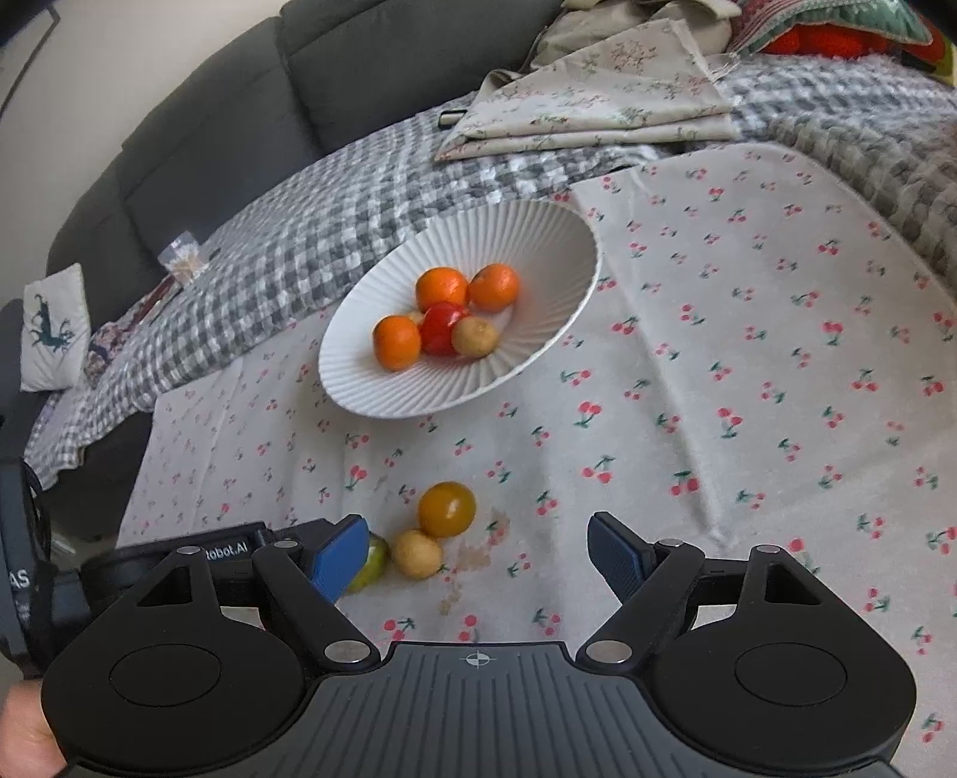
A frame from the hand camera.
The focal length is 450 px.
camera-nearest of the dark sofa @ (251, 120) and the small tan fruit: The small tan fruit.
grip width for the small tan fruit: 0.027 metres.
